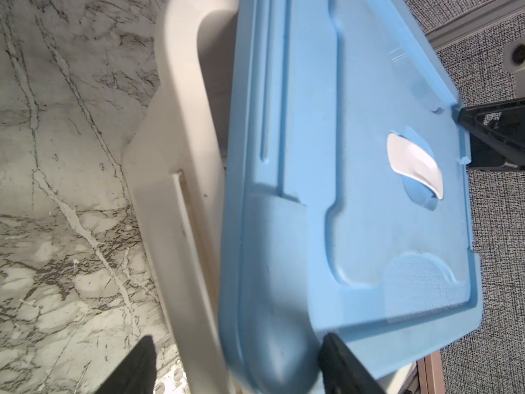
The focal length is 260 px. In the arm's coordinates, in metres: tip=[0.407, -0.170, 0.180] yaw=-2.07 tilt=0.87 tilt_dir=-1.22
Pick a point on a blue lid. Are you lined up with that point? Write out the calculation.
Blue lid: pixel (347, 255)
Spot straight below the gripper: (233, 351)
Gap right in the picture: about 0.056 m
Gap up in the picture: about 0.031 m
Picture right, in the arm's axes = (cos(yaw), sin(yaw)) = (cos(-2.07), sin(-2.07)) = (-0.479, -0.878)
Picture up, in the arm's axes = (-sin(yaw), cos(yaw)) = (0.878, -0.479)
Move = gap right * picture right + gap up * picture up = 0.056 * (-0.479, -0.878) + 0.031 * (0.878, -0.479) = (0.000, -0.064) m
New position = tip + move = (0.407, -0.170) + (0.000, -0.064) = (0.407, -0.234) m
Distance to move = sqrt(0.000^2 + (-0.064)^2) = 0.064 m
Lined up (within 0.02 m)? 0.064 >= 0.02, so no
